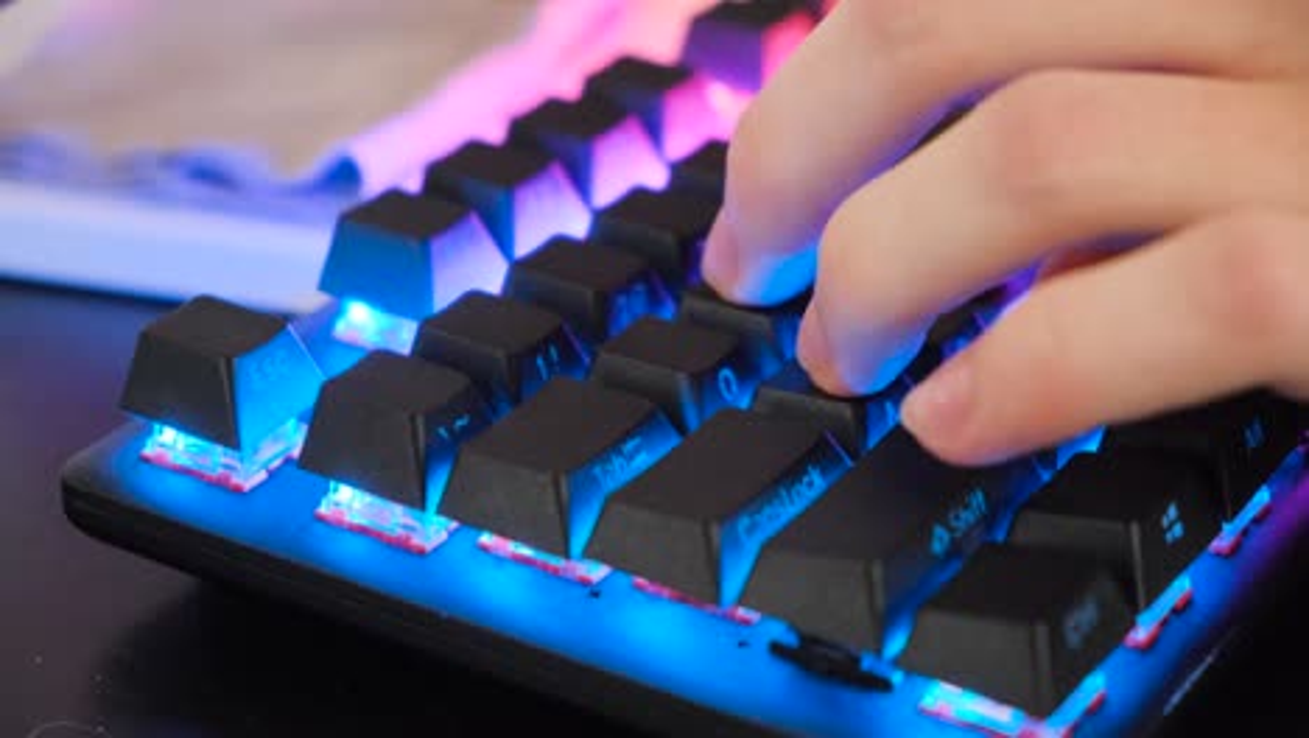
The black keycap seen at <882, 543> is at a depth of 11.8 inches.
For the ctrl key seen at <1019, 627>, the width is 0.9 inches.
